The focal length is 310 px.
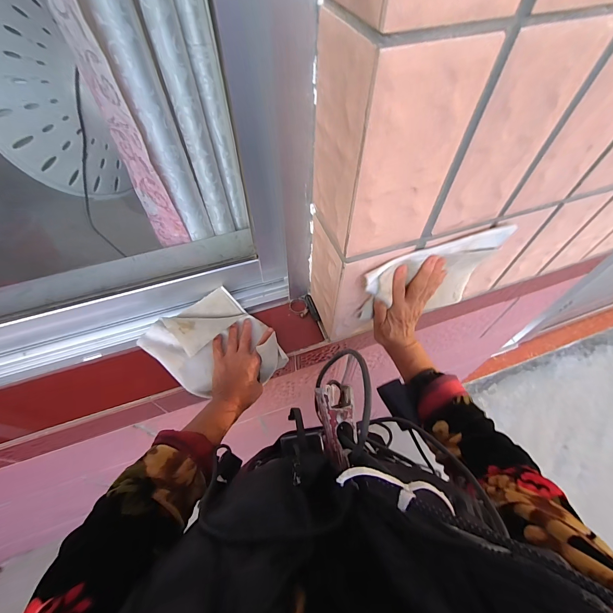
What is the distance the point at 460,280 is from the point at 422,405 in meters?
0.208

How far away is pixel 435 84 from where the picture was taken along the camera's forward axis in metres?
0.226

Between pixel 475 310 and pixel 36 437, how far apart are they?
824 millimetres

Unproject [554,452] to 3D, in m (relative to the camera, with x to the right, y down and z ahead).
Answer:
(1.013, 0.596, 1.300)

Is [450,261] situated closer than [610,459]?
Yes

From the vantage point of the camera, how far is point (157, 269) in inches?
24.34

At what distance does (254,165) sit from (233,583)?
1.293ft

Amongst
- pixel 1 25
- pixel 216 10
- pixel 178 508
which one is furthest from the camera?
pixel 1 25

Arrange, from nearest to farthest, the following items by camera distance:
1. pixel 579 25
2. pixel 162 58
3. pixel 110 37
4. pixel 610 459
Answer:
pixel 579 25 → pixel 110 37 → pixel 162 58 → pixel 610 459

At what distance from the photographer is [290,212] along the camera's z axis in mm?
429

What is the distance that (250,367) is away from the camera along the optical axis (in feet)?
1.629

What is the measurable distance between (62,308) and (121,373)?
0.214 metres

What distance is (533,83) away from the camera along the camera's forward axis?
0.837ft

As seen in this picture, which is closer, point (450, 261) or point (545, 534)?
point (545, 534)

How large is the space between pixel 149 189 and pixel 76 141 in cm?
25.2

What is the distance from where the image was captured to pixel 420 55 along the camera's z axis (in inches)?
8.12

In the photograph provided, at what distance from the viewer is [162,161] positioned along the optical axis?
0.507 meters

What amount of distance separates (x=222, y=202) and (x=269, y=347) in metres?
0.311

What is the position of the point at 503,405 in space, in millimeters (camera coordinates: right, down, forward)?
(859, 431, 1383)

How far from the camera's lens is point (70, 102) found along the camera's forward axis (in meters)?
0.599

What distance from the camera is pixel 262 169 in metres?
0.388

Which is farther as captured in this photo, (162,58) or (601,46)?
(162,58)

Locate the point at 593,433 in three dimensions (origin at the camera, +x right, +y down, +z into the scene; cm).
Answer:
(118.3, 52.3, 131.4)
